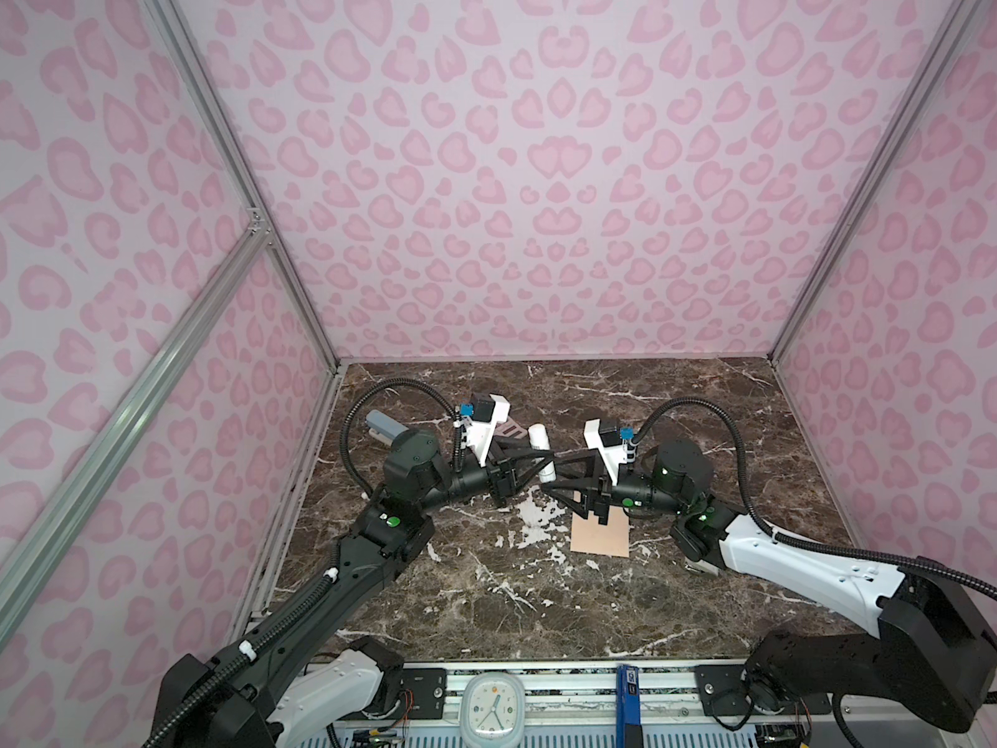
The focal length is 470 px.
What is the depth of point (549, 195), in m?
0.945
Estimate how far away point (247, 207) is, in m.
0.912
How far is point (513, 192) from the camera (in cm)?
94.3
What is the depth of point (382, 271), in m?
1.072
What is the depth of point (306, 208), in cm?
95.6
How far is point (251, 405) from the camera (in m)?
0.945
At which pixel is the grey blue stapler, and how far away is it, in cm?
(384, 428), 103.0 cm
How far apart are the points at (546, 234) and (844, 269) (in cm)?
64.9
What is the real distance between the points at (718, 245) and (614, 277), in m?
0.231
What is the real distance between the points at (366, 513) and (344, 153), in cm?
68.8
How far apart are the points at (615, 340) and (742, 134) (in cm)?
52.6
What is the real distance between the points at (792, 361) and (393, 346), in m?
1.053
